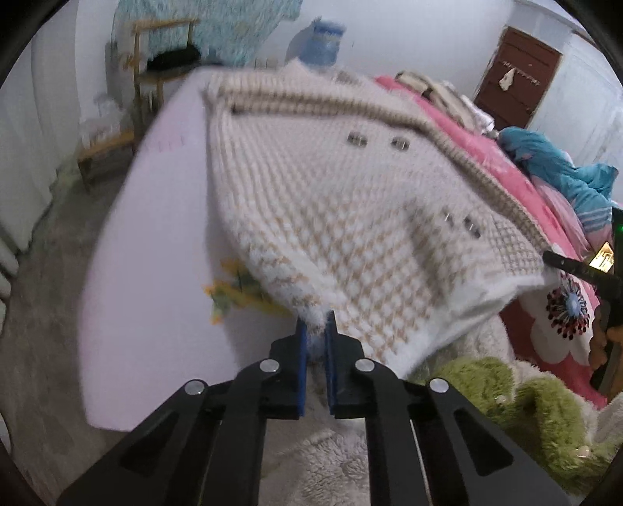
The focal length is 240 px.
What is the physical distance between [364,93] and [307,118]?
7.33 inches

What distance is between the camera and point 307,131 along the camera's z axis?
10.88 inches

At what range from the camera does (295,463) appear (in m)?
0.10

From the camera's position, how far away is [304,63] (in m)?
1.26

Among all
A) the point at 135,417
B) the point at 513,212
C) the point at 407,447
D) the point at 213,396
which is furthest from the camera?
the point at 513,212

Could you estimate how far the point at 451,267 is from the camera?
16.3cm

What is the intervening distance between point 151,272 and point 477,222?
31.3 centimetres

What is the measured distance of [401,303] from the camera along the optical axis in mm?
159

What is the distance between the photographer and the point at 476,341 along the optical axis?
185 millimetres

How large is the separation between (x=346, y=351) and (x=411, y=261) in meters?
0.12

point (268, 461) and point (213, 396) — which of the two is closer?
point (213, 396)

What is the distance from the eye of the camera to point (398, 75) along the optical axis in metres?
0.62

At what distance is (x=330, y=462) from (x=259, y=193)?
20.3cm

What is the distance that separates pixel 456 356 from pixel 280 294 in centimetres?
17.0

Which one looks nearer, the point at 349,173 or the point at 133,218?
the point at 133,218

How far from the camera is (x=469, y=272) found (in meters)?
0.16

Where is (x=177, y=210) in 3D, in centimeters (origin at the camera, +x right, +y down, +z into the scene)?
(-11.3, -4.4, 17.7)

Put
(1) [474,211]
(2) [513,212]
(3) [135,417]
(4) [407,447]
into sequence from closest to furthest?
(4) [407,447]
(3) [135,417]
(1) [474,211]
(2) [513,212]

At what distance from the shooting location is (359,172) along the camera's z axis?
23.3 centimetres

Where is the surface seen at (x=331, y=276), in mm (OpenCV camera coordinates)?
(14, 10, 159)

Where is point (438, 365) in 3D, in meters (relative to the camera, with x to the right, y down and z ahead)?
(0.108, 0.087, 0.169)

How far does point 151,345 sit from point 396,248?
0.19 metres
